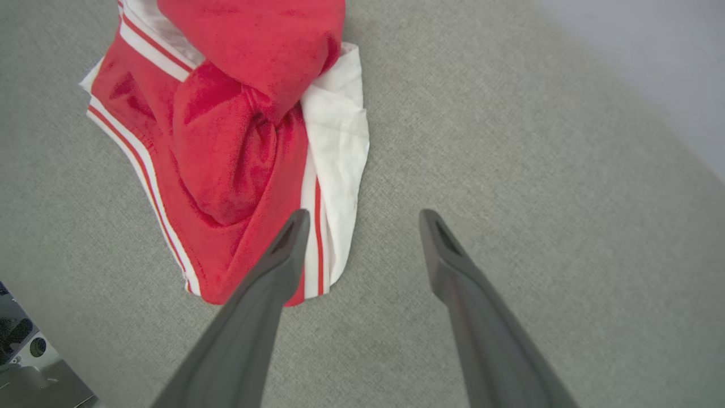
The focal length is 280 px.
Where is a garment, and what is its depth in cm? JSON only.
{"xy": [245, 153], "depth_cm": 15.3}
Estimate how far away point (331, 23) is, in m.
0.16
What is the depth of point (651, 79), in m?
0.37
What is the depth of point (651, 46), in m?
0.34
